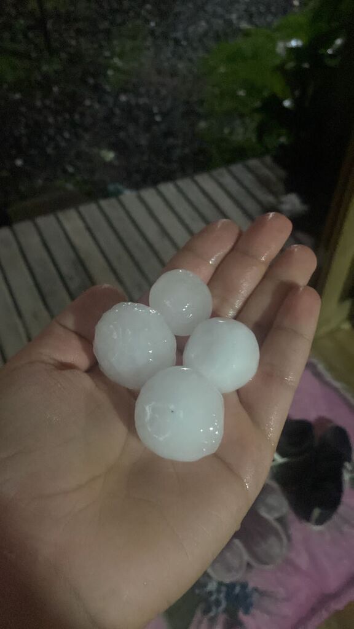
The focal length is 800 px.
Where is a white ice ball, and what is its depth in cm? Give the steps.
Pixel: (179, 414)
Endpoints: (158, 373), (201, 457)
Size in pixels = √((201 − 158)² + (457 − 373)²) = 94 px
Actual size ≈ 3.6 cm
Depth = focal length × actual size / size in pixels = 800 × 3.6 / 94 = 30.6 cm
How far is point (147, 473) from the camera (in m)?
0.31
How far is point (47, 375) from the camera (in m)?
0.32
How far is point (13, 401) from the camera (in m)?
0.31
